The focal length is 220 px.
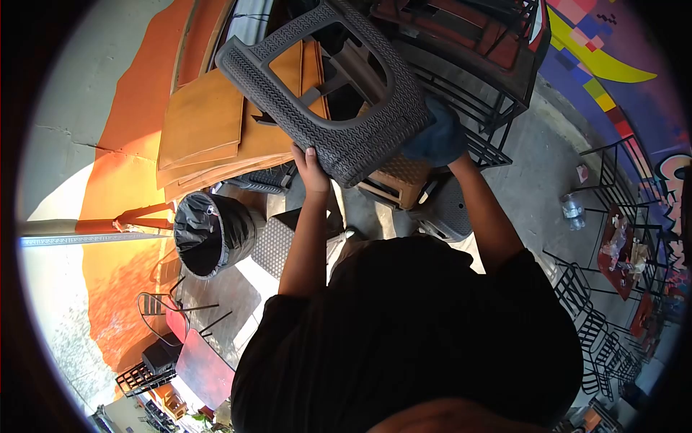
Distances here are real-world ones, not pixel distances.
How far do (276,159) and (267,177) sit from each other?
1.966 feet

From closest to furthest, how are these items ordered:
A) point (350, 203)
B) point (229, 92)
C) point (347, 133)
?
point (347, 133)
point (229, 92)
point (350, 203)

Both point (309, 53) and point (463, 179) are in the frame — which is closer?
point (463, 179)

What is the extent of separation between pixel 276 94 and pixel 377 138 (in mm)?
225

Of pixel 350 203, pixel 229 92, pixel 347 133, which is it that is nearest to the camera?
pixel 347 133

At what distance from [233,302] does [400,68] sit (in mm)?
2232

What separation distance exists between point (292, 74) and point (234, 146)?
0.338 meters

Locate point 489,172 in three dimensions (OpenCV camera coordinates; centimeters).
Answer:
(99.8, -32.3, 148.8)

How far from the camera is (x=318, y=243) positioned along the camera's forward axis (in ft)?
1.574

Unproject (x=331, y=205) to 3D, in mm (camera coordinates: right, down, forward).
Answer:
(-220, -71, 1690)

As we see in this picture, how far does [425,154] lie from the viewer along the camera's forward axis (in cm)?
44.6

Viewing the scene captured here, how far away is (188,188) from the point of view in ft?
2.525

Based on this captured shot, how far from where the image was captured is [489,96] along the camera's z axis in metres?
1.358

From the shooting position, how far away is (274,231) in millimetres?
1072

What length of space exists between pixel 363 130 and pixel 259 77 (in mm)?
260

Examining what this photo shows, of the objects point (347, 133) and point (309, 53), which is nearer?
point (347, 133)

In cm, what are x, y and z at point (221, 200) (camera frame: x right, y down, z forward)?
(-84.3, -8.7, 115.2)

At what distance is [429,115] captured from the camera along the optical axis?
0.404m

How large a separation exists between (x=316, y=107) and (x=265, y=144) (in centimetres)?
22.8

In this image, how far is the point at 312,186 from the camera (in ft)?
1.476

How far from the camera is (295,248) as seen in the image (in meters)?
0.453

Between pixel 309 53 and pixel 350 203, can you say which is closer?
pixel 309 53

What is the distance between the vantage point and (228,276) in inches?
68.76
